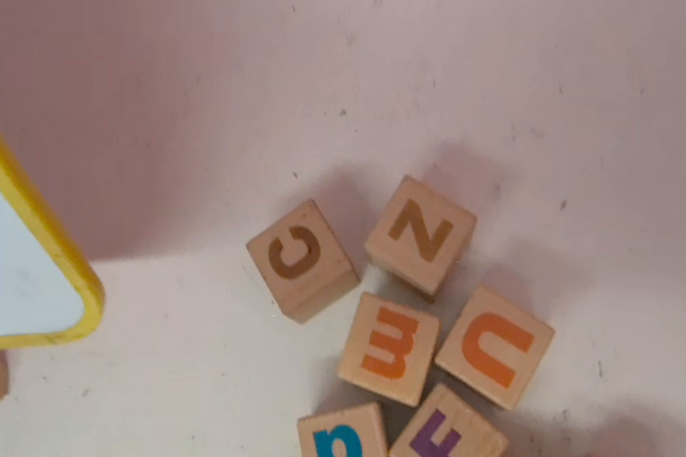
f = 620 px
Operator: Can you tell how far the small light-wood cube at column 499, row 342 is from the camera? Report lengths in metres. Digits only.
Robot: 0.208
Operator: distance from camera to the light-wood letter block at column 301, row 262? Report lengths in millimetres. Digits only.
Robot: 229
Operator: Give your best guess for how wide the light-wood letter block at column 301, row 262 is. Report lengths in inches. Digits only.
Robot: 1.2
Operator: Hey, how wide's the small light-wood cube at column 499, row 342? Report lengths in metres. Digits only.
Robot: 0.029
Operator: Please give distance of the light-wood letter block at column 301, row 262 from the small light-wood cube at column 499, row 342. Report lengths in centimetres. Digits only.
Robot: 7.5
